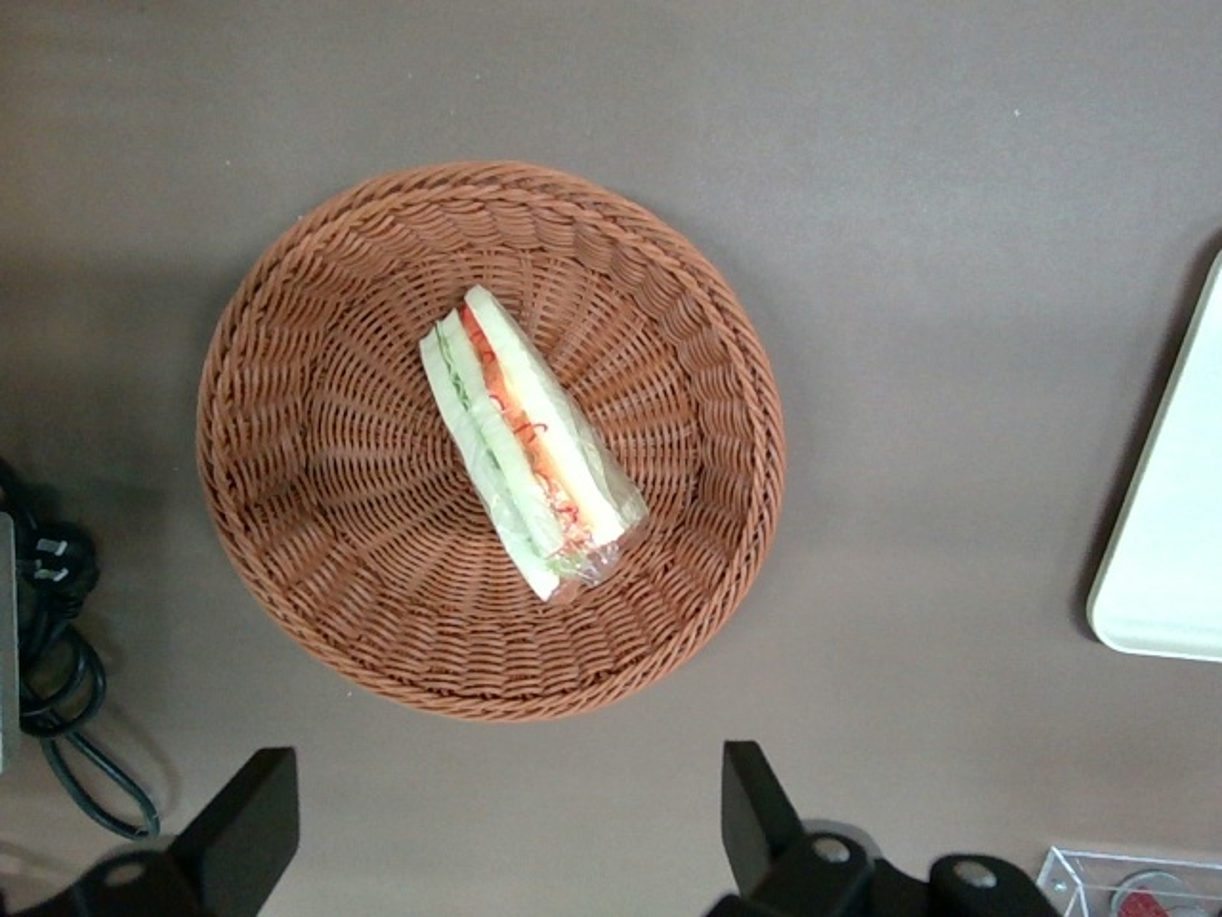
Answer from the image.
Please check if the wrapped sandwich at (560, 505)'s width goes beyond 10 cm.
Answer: No.
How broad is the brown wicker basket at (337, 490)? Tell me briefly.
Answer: Around 28.4 cm across.
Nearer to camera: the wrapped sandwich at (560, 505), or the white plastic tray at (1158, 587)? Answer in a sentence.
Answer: It's the wrapped sandwich.
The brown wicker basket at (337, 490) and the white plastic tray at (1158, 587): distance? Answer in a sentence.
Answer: That's roughly 50.1 cm.
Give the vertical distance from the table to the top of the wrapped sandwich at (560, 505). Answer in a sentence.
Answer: Its top is 13.3 cm up.
